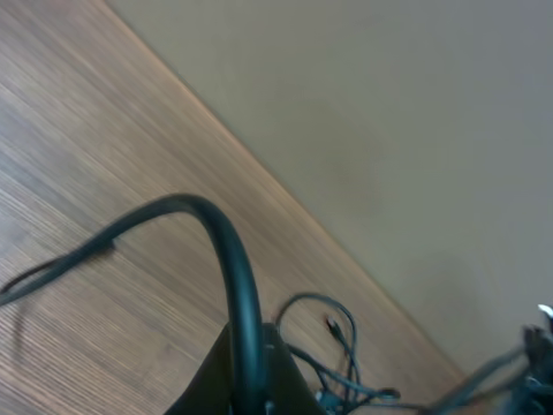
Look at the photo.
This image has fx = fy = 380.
How much more depth does the point at column 513, row 241 have than the point at column 24, row 175? 17.3cm.
What's the range from the camera to the point at column 106, row 59? 43.1cm.
please estimate depth for the point at column 6, row 232 30.1cm.
How far is the point at column 8, row 292 from where the picture was taken? 28.8cm.
At what distance from the camera does the point at column 186, row 46 appear? 46.7cm.
Camera distance of the point at column 244, row 46? 44.2cm.
what's the real distance the point at column 106, row 59 to the point at column 24, row 175 18.3cm.
